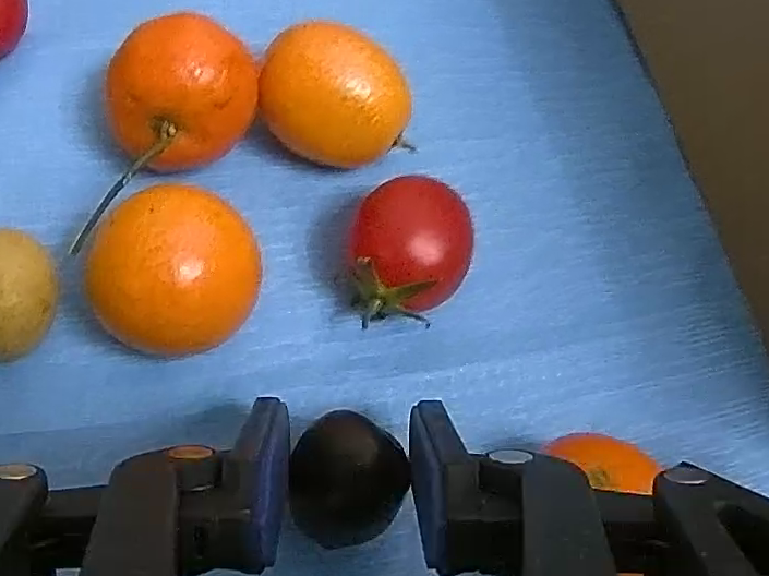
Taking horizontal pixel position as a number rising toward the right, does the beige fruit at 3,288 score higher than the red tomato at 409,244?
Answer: no
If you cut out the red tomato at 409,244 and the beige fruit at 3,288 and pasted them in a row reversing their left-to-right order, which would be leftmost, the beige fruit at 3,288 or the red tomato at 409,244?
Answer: the red tomato
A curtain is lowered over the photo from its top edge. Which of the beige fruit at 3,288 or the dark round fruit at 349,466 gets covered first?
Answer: the beige fruit
